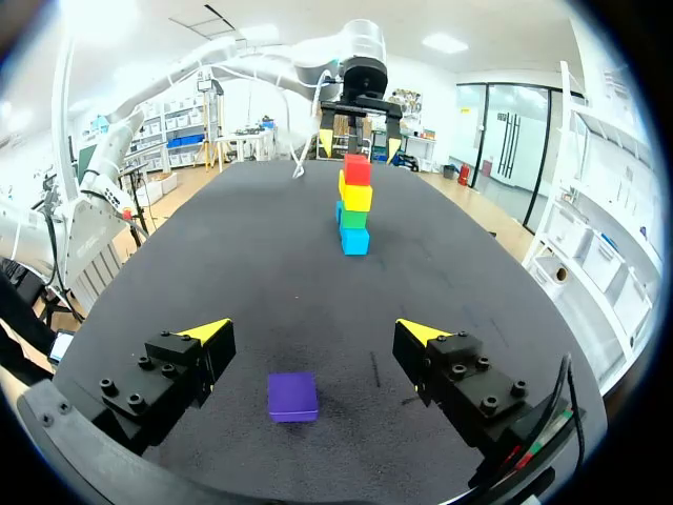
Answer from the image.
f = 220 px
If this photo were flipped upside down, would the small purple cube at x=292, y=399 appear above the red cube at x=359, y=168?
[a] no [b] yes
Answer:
b
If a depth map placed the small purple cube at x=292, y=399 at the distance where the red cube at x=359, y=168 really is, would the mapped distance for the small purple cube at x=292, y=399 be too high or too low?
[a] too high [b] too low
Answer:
a
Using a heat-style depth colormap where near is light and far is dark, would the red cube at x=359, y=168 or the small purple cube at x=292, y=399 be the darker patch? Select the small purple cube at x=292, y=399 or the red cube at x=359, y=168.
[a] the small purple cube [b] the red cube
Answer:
b
